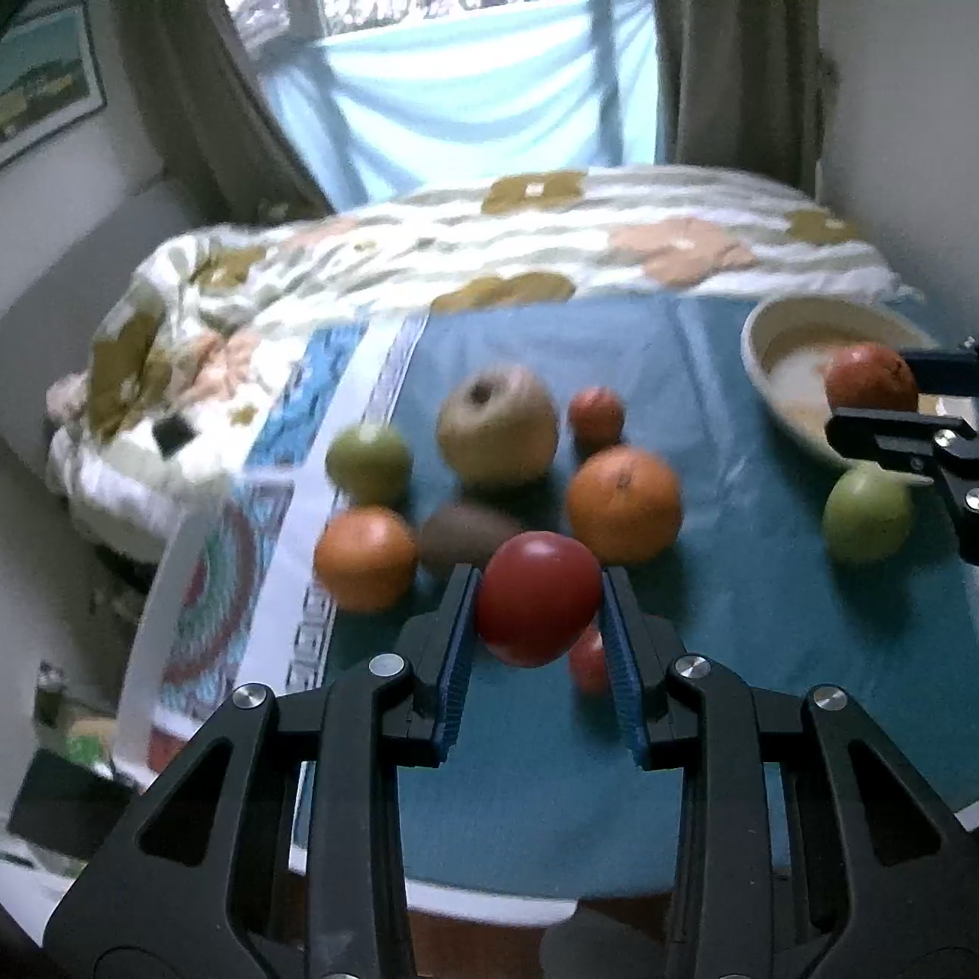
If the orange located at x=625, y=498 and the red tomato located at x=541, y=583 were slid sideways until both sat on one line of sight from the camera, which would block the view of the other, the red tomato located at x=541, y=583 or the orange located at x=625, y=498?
the red tomato
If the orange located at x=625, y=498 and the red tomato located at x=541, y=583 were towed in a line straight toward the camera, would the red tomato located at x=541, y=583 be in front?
yes
